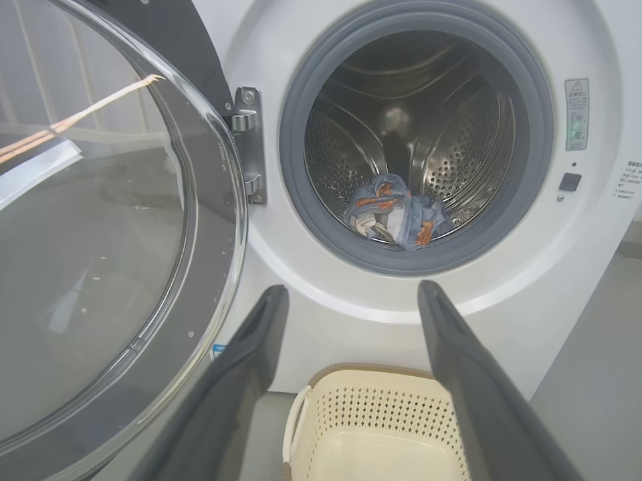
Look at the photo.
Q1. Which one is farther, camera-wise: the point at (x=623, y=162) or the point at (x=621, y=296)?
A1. the point at (x=621, y=296)

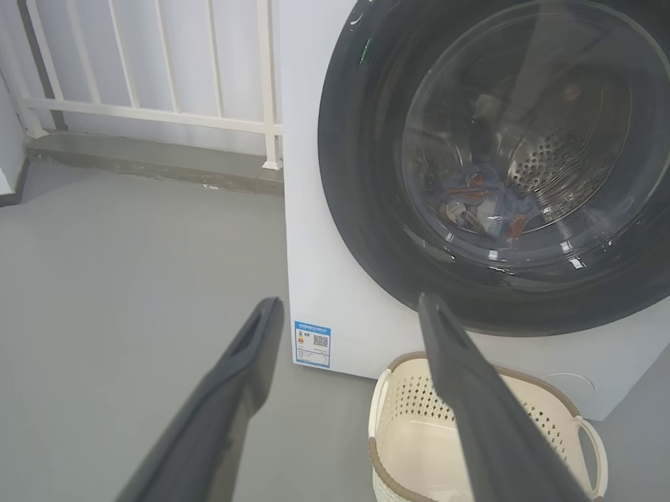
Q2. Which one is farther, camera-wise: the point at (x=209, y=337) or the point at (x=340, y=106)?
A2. the point at (x=209, y=337)

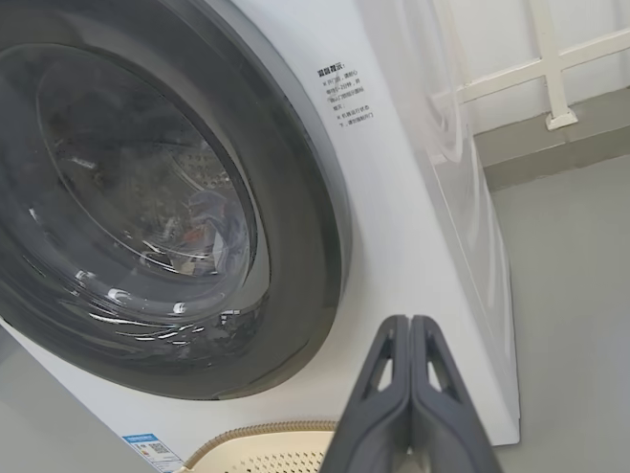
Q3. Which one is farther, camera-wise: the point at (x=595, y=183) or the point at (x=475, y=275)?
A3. the point at (x=595, y=183)

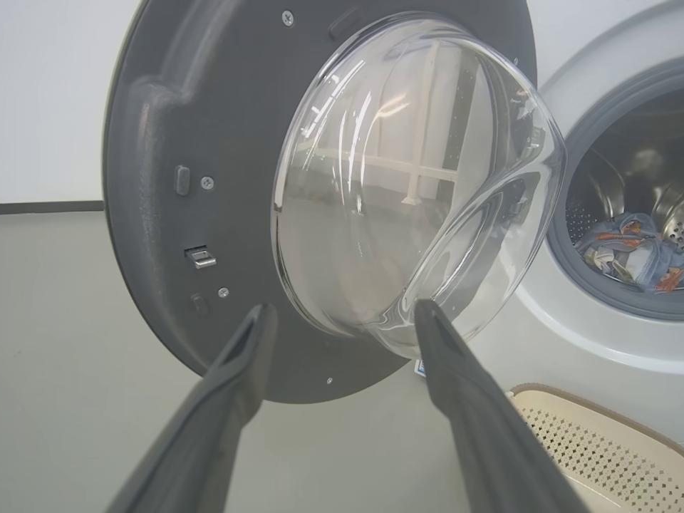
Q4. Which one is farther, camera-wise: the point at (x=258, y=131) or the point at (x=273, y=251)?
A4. the point at (x=273, y=251)

